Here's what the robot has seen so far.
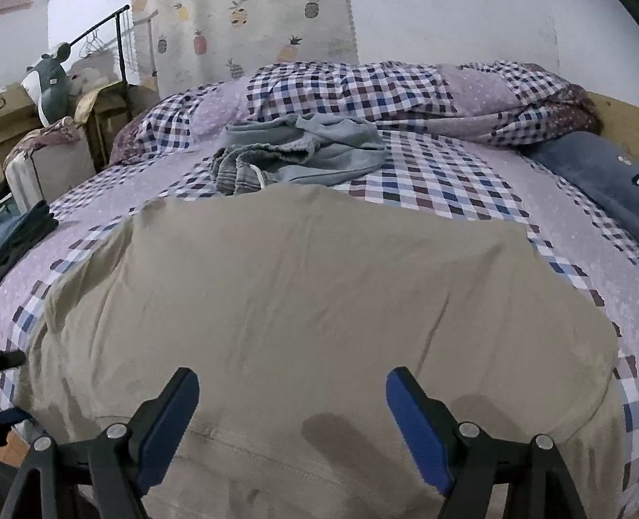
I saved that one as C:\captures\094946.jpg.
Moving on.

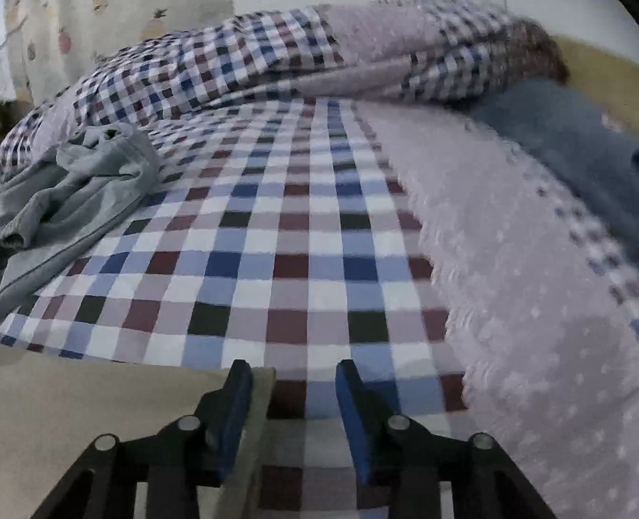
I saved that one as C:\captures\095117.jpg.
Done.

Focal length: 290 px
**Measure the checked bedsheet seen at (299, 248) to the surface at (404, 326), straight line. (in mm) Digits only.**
94

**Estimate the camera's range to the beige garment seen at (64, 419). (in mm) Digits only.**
94

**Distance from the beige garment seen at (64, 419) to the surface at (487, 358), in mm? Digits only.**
253

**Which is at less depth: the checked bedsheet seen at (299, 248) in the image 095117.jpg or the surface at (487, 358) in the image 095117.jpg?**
surface at (487, 358) in the image 095117.jpg

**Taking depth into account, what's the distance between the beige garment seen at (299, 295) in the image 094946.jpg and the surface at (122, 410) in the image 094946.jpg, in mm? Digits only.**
150

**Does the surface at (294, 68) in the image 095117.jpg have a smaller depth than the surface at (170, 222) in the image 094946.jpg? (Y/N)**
N

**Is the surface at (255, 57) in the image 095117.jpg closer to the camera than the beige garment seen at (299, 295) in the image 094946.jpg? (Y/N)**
N

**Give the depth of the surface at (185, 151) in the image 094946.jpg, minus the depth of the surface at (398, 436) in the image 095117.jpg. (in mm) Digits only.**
768

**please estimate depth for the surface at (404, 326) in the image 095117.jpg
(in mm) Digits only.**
172

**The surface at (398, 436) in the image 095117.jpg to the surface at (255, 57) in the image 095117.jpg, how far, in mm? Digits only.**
626

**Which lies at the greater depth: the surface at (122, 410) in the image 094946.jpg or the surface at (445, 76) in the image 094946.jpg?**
surface at (445, 76) in the image 094946.jpg

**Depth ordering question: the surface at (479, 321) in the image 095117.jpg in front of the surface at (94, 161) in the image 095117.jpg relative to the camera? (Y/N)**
Y

